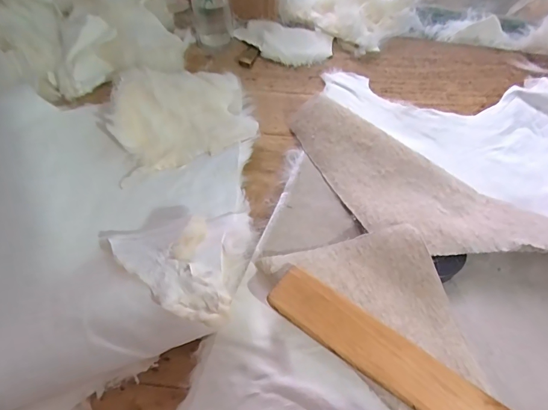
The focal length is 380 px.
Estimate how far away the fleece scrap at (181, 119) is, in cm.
52.3
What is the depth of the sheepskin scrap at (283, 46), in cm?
64.7
